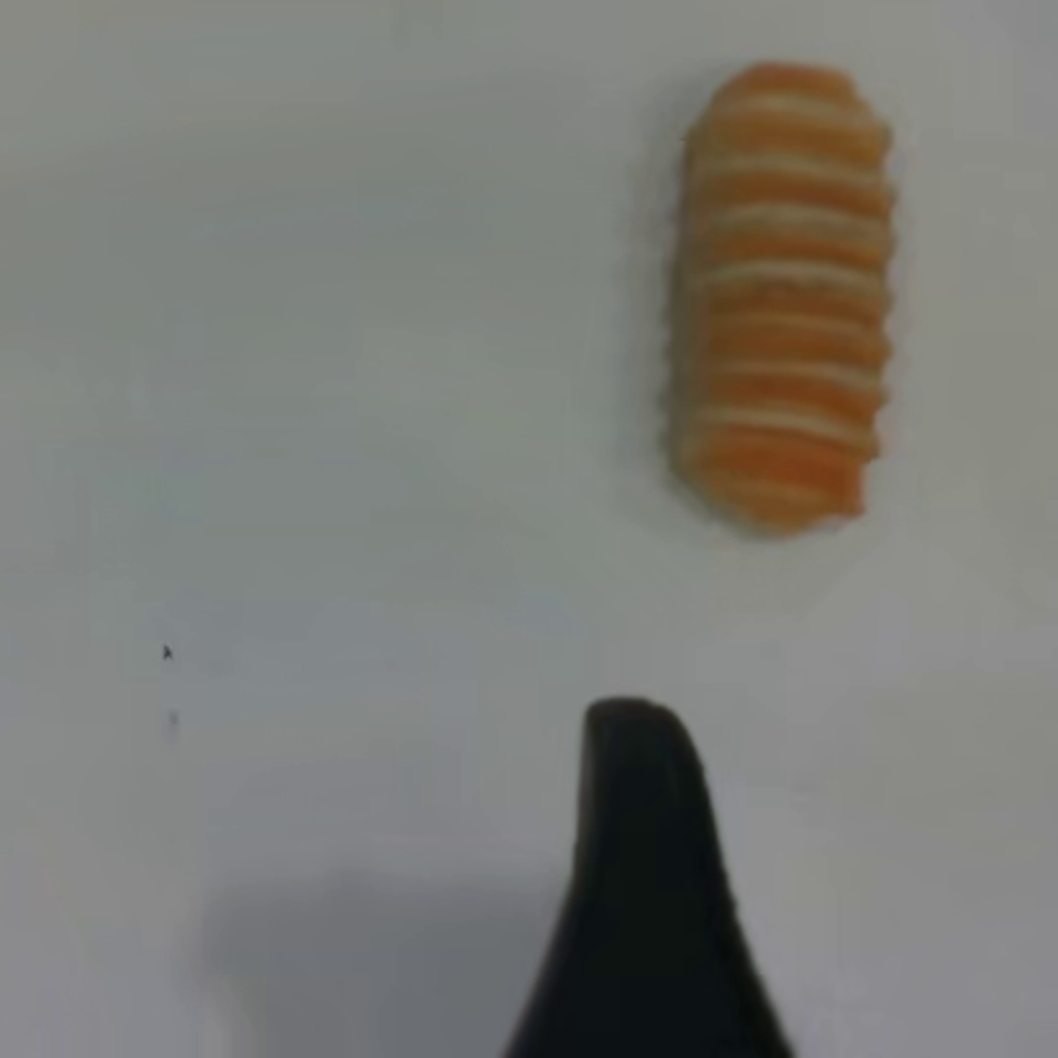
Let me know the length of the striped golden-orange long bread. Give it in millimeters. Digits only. 151
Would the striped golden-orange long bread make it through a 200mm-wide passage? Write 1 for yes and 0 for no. 1
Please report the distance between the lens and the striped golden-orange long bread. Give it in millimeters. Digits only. 469
